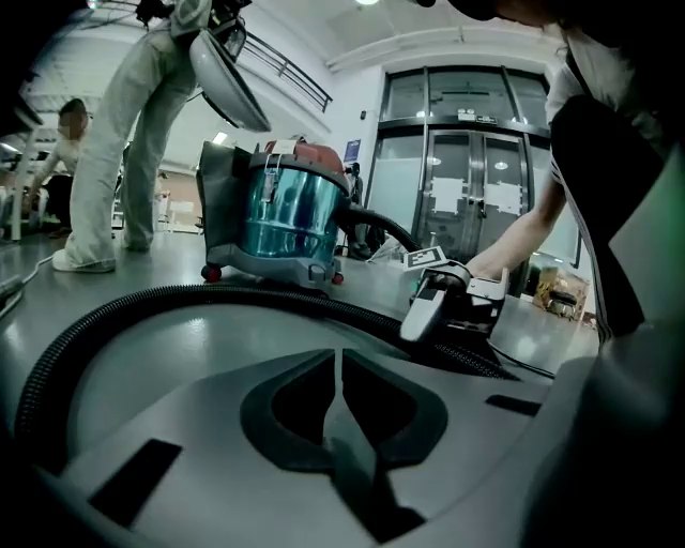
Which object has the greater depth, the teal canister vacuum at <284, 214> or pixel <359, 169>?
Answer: pixel <359, 169>
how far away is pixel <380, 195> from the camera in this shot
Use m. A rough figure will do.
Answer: approx. 2.81m
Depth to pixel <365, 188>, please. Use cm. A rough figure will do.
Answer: approx. 282cm
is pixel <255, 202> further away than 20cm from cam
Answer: yep
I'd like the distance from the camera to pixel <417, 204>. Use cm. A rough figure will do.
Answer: approx. 235cm
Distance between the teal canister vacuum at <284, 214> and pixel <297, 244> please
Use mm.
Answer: approx. 80mm
